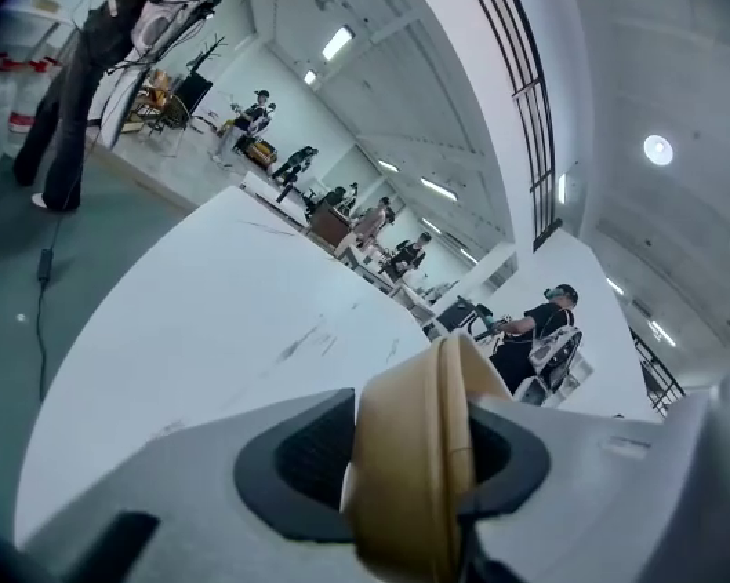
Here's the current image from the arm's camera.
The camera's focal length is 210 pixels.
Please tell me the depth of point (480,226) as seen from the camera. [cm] 422.4 centimetres
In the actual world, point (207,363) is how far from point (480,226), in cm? 516.8 centimetres
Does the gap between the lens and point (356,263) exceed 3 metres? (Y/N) N
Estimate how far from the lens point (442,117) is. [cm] 231.9 centimetres
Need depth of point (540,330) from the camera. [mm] 1167 millimetres
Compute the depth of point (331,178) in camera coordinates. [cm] 468.0 centimetres
